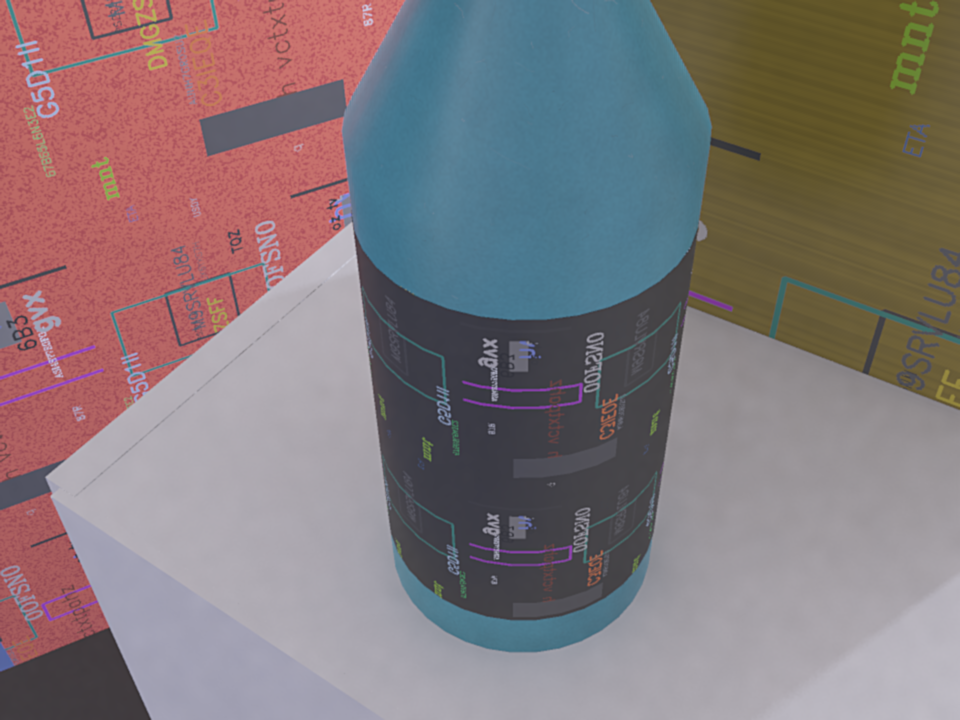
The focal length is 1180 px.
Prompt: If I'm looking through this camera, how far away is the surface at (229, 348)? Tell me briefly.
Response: The camera is 37.0 cm from the surface at (229, 348).

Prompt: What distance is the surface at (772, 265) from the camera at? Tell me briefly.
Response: The depth is 35.0 cm.

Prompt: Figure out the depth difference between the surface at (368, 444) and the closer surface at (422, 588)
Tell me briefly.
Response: About 4.9 cm.

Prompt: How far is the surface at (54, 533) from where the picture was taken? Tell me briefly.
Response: It's 102.6 cm away.

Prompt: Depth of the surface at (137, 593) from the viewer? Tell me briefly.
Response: Looks like 33.9 cm.

